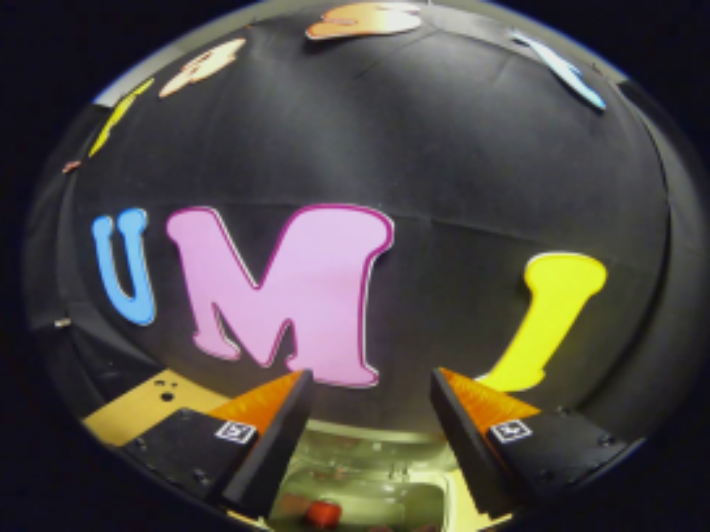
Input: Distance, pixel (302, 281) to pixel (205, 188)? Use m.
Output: About 0.21 m.
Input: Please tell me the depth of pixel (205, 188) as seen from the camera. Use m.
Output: About 0.27 m.
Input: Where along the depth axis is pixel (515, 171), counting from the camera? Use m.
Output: About 0.21 m.
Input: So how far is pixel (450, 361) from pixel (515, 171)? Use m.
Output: About 0.30 m.
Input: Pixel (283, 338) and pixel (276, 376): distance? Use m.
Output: About 0.11 m.
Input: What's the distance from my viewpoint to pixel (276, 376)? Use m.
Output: About 0.35 m.
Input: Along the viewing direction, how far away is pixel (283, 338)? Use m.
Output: About 0.31 m.
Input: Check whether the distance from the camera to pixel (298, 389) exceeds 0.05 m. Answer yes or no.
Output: Yes.
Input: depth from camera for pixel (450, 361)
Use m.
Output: About 0.29 m.
